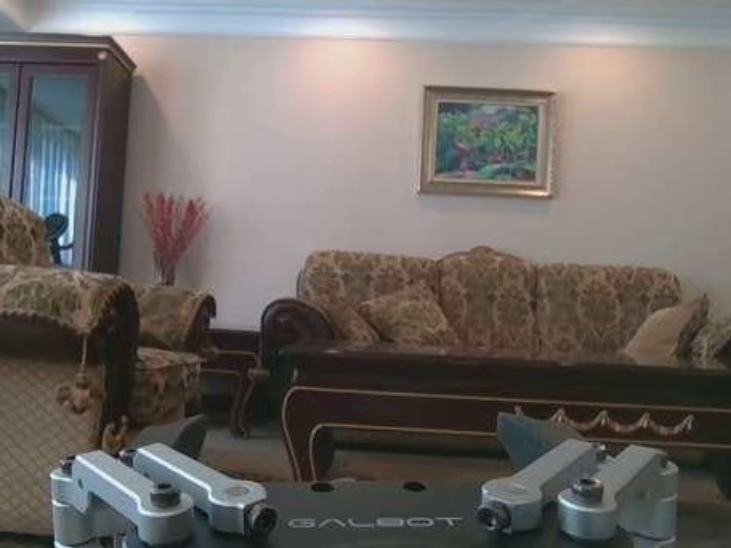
Prompt: I want the one farther from the camera, the table at column 560, row 409 or the point at column 396, row 164.
Response: The point at column 396, row 164 is deeper.

Prompt: Nearer to camera: the point at column 116, row 218, or the point at column 730, row 478?
Response: Going with the point at column 730, row 478.

Prompt: Identify the one closer to the camera: the point at column 5, row 446 or the point at column 364, row 321.
Response: The point at column 5, row 446 is nearer the lens.

Prompt: Distance of the point at column 422, row 122 from the lens (meters)?
Response: Its depth is about 3.62m.

Prompt: how far away is the point at column 364, row 321 from the table at column 560, row 409
Use meters.
Response: 1.43m or so.

